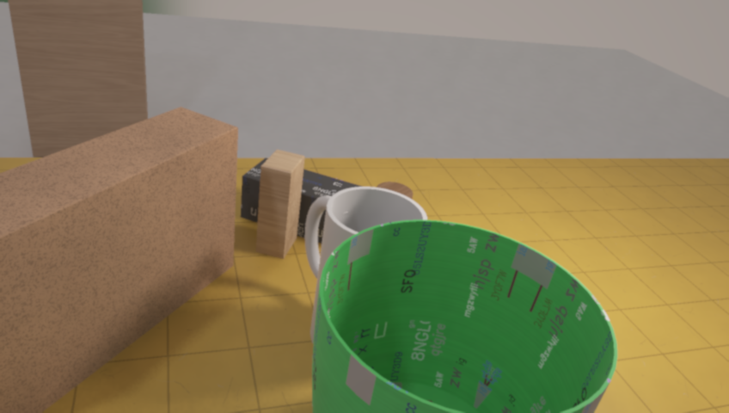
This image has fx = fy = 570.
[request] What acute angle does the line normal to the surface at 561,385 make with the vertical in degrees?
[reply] Around 85 degrees
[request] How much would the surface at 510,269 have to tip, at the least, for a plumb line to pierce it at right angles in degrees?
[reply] Around 89 degrees
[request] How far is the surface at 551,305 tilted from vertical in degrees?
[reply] Around 2 degrees
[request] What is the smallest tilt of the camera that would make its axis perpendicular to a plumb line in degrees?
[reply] Around 30 degrees
